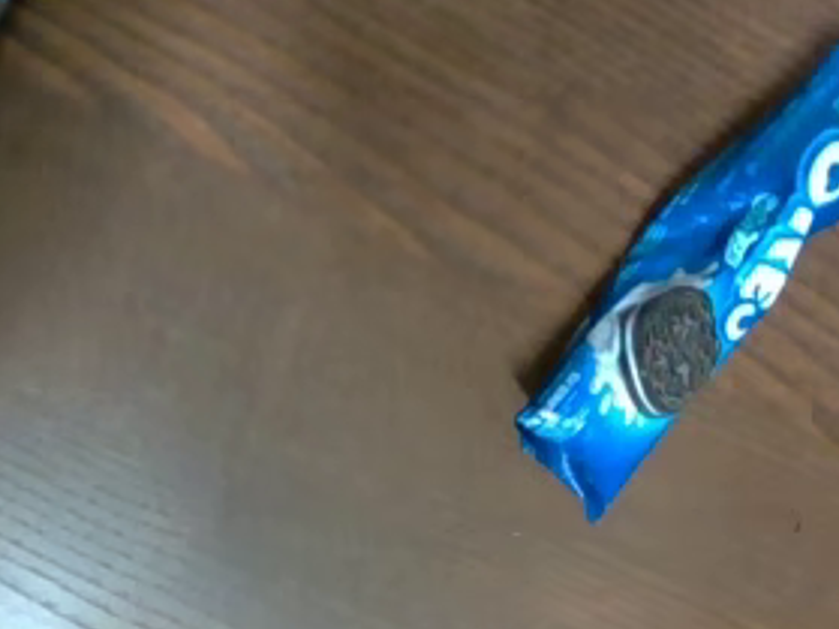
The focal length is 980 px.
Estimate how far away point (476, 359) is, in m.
0.374
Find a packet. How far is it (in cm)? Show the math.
Position in the image: (816, 167)
Opposite edges: (656, 216), (762, 317)
Size in the image = √((762 − 656)² + (317 − 216)²) = 146 px
Physical size ≈ 5.4 cm
Depth = focal length × physical size ÷ size in the image = 980 × 5.4 ÷ 146 = 36.2 cm
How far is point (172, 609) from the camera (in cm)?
36.9
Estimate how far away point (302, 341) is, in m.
0.365
